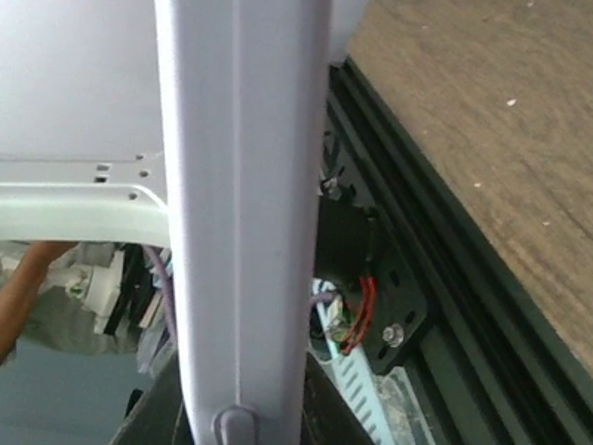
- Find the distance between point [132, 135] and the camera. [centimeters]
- Approx. 71.2 centimeters.
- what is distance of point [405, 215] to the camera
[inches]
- Approx. 17.3 inches.
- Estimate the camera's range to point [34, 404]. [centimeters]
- Approx. 320.7 centimeters.
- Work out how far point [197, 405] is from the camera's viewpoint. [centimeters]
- Approx. 6.7 centimeters.
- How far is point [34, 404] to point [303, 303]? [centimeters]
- Approx. 362.4 centimeters.
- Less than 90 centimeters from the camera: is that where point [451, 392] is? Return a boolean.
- True
